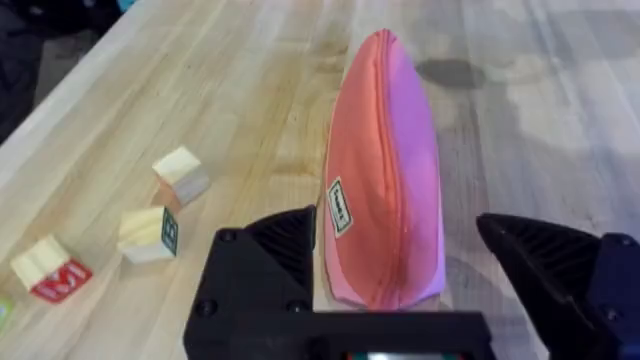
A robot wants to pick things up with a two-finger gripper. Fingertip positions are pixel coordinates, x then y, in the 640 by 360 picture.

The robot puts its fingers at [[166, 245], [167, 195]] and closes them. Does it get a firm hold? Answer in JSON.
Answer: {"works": false, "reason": "finger_hits_object"}

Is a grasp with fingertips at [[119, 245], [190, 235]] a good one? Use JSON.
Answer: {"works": true}

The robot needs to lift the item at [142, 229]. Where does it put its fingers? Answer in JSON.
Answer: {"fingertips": [[115, 241], [194, 241]]}

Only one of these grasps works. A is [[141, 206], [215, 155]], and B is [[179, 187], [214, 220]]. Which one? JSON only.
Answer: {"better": "A", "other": "finger_hits_object"}

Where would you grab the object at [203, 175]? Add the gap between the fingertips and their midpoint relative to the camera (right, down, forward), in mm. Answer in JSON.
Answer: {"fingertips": [[145, 203], [225, 164]], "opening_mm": 71, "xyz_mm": [-110, -1, 306]}

